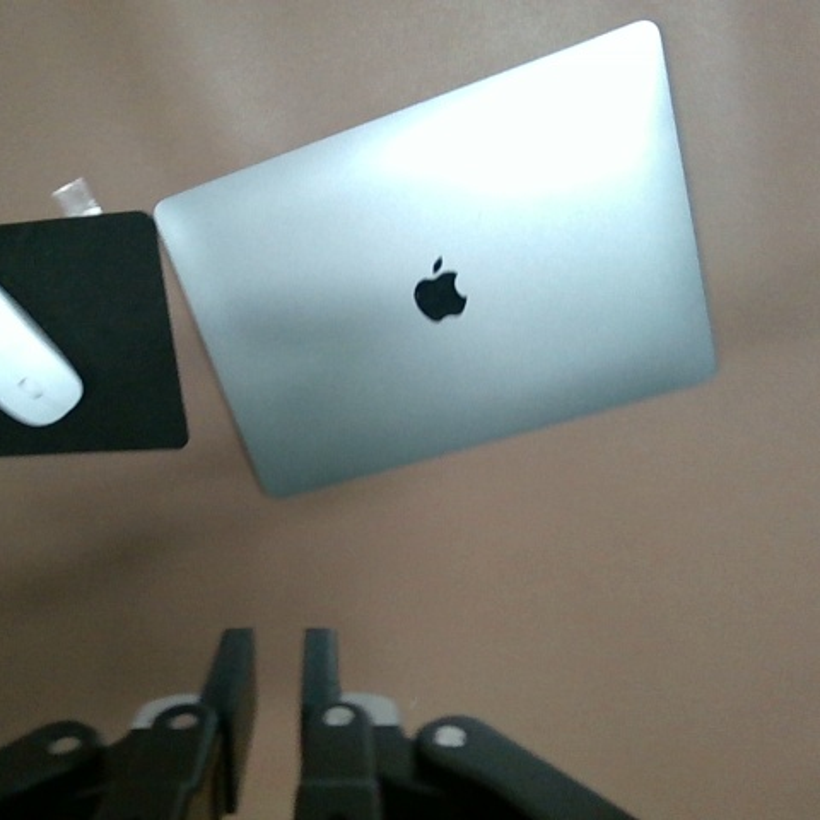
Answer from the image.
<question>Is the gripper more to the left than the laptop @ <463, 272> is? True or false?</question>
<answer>true</answer>
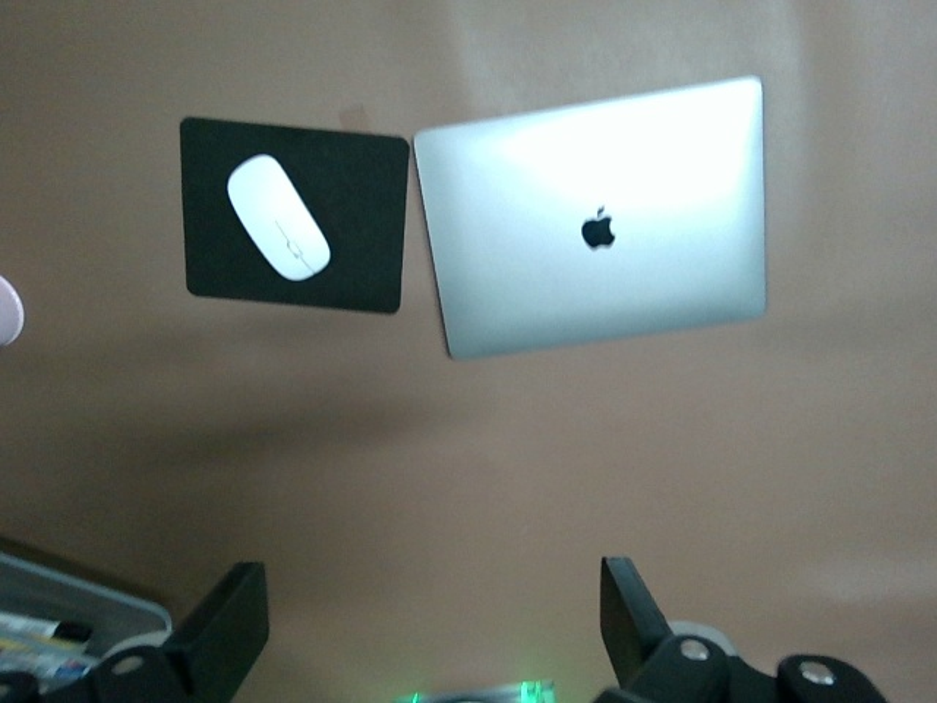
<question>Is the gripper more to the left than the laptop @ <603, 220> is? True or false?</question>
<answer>true</answer>
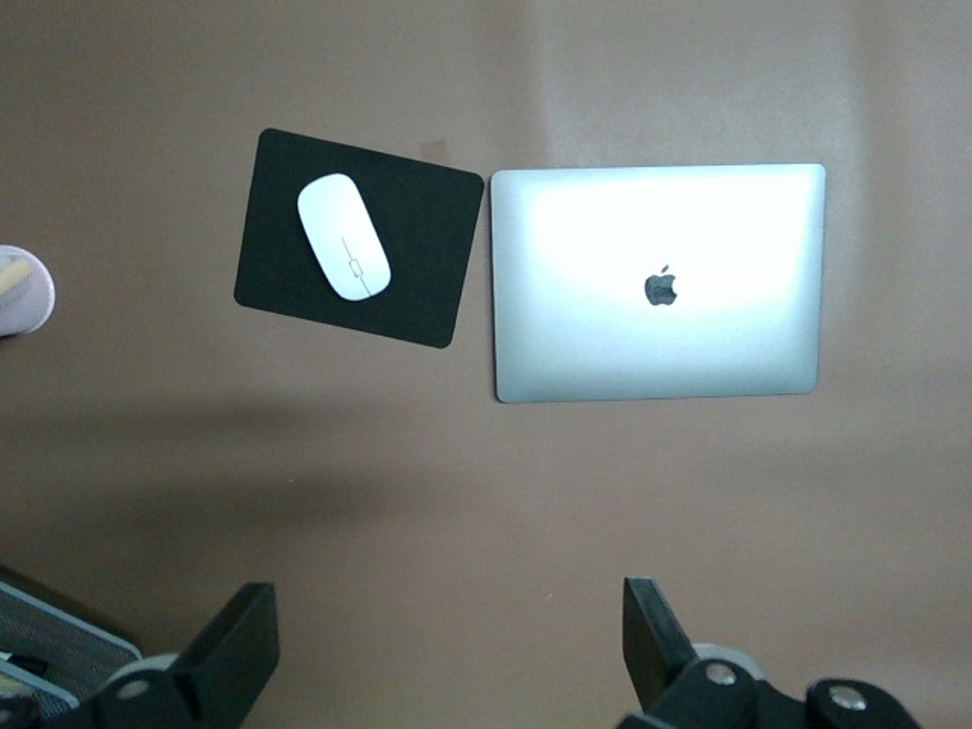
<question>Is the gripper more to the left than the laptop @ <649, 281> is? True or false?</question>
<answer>true</answer>
